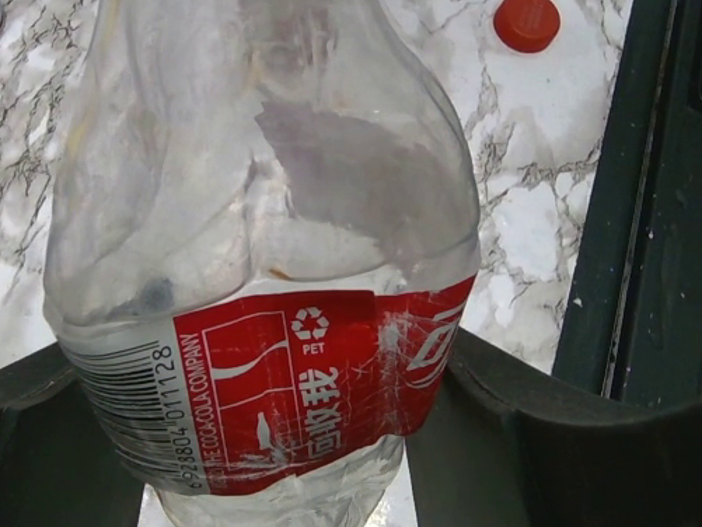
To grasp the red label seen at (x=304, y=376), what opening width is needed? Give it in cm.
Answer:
4.1 centimetres
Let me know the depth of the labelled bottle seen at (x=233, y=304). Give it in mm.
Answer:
74 millimetres
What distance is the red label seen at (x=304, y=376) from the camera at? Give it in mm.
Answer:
78 millimetres
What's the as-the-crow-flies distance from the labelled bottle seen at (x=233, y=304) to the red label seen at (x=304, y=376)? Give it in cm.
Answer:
1.5 centimetres
